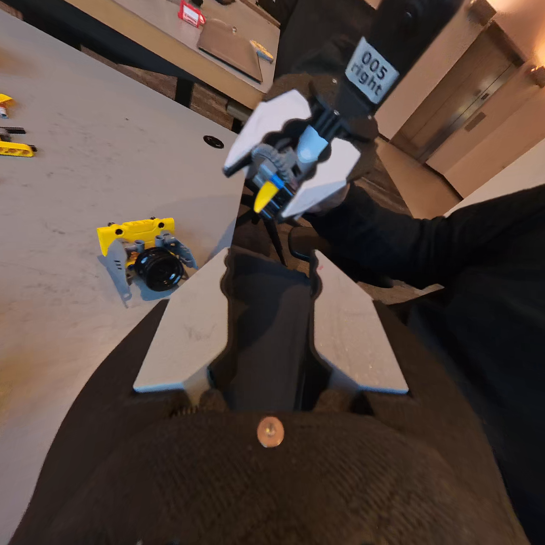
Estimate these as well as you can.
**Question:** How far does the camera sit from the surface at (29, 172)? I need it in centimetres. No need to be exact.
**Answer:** 20 cm

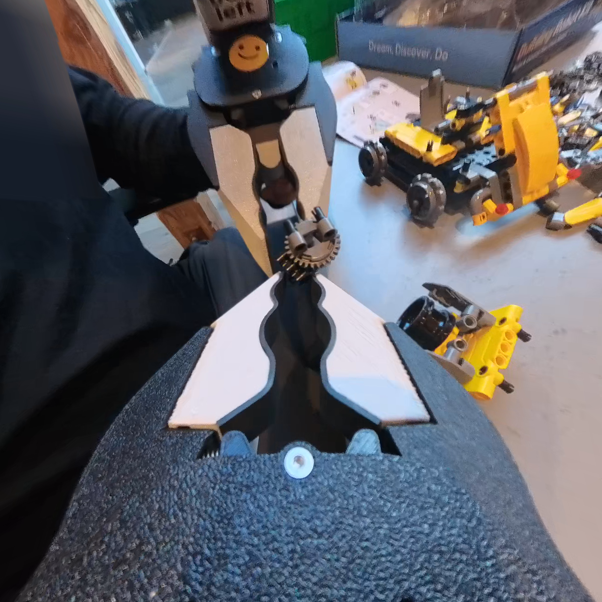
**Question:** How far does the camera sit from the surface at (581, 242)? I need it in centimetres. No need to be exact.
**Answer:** 19 cm

